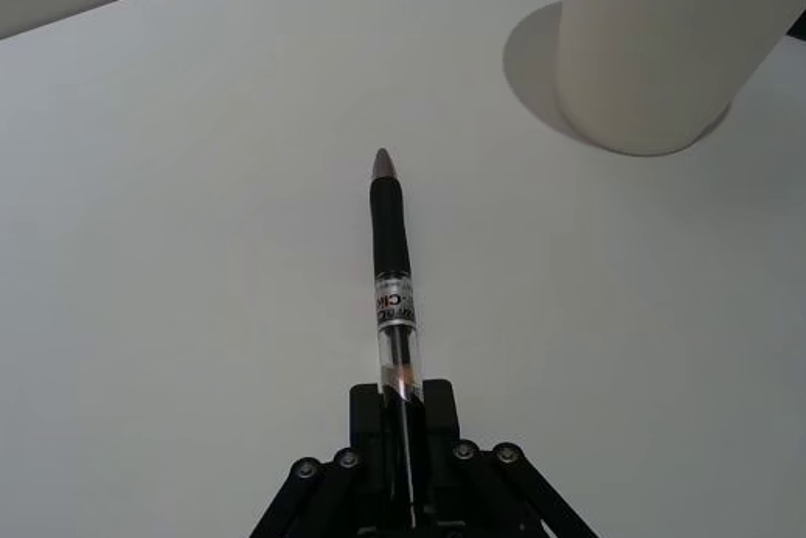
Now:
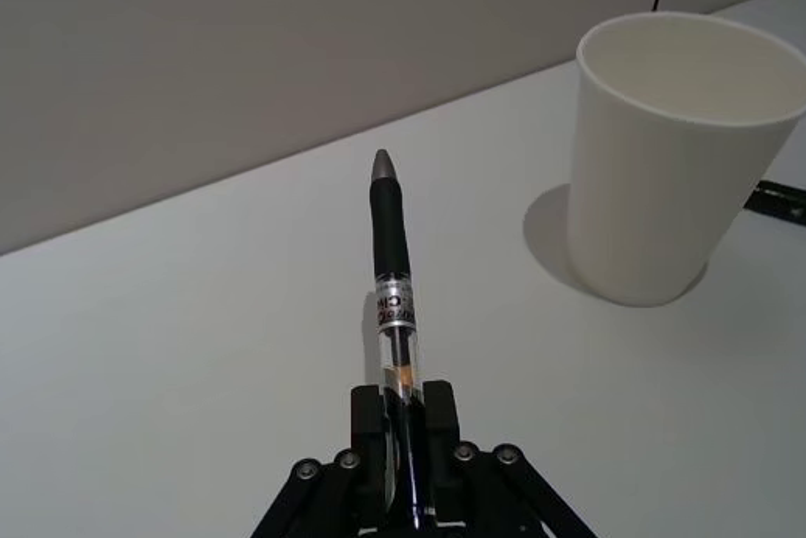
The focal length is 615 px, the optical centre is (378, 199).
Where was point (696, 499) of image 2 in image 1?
[698, 397]
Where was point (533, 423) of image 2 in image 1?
[500, 304]
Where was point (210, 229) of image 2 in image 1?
[106, 65]
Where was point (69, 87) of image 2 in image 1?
out of view
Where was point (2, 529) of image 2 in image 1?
out of view
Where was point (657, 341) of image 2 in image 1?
[663, 200]
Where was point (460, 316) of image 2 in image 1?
[416, 170]
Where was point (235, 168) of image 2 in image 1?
out of view
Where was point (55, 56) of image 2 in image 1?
out of view
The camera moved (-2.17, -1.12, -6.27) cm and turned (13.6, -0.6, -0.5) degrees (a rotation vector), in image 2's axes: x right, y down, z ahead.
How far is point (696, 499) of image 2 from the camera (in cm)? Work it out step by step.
In image 1: (698, 397)
Lens distortion: small
With the camera's turn undone = (698, 397) rotated by (-13.6, 0.6, 0.5) degrees = (742, 580)
Disparity in y = 580 - 499 = 81 px
Pixels from centre = 580 - 199 = 381 px
Depth = (focal length * move down - pixels from centre * move ahead) / disparity = (615 * (-1.12) - 381 * (-6.27)) / 81 = (-688.8 - (-2388.87)) / 81 = 1700.07 / 81 = 21.0 cm
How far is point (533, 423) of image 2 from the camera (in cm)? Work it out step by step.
In image 1: (500, 304)
Lens distortion: small
With the camera's turn undone = (500, 304) rotated by (-13.6, 0.6, 0.5) degrees = (514, 465)
Disparity in y = 465 - 423 = 42 px
Pixels from centre = 465 - 199 = 266 px
Depth = (focal length * move down - pixels from centre * move ahead) / disparity = (615 * (-1.12) - 266 * (-6.27)) / 42 = (-688.8 - (-1667.82)) / 42 = 979.02 / 42 = 23.3 cm
